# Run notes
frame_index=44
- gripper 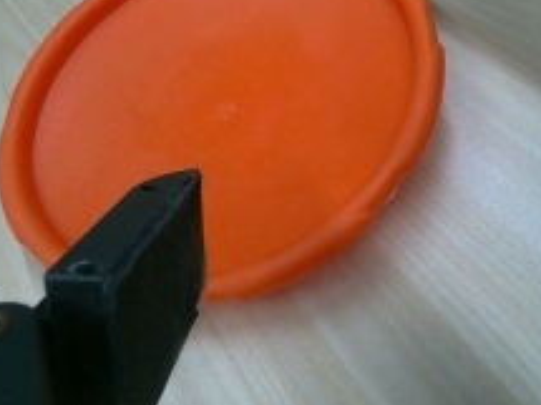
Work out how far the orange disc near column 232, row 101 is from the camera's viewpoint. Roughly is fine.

194 mm

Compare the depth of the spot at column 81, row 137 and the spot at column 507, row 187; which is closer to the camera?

the spot at column 507, row 187

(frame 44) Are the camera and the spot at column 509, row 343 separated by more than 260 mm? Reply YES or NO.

NO

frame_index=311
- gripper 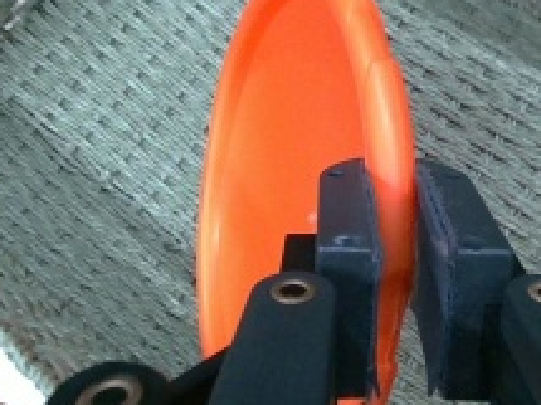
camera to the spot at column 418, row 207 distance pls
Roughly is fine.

89 mm

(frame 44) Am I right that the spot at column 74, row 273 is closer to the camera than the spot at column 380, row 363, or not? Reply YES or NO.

YES

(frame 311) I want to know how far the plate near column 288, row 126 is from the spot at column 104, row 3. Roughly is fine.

185 mm

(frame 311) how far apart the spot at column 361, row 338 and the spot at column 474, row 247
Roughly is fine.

20 mm

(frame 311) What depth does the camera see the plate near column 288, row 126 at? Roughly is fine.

197 mm

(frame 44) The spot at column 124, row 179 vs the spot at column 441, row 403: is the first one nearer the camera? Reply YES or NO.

NO

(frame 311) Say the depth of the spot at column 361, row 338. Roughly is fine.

78 mm

